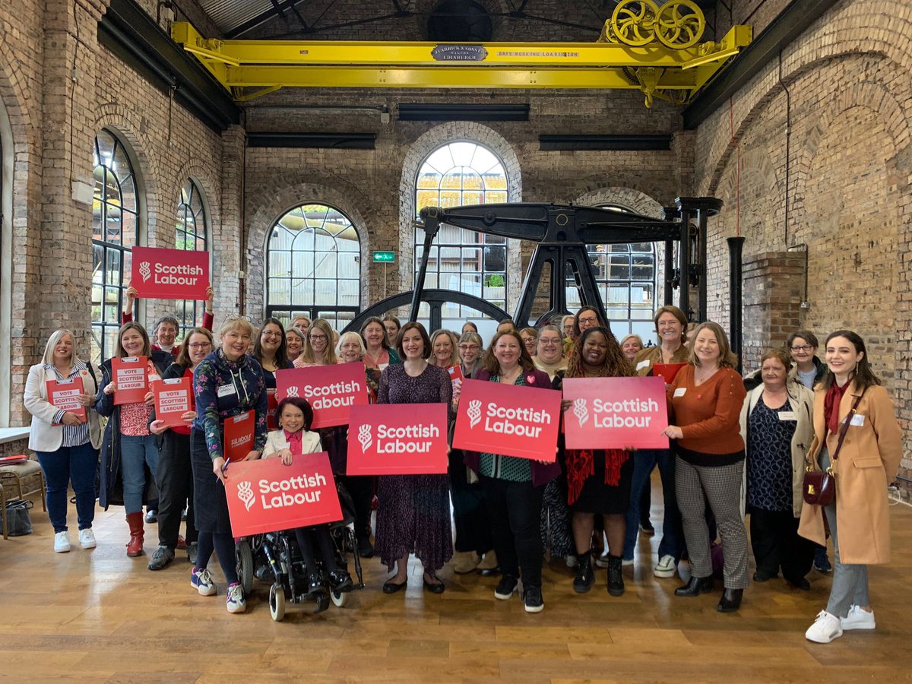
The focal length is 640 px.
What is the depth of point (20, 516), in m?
4.668
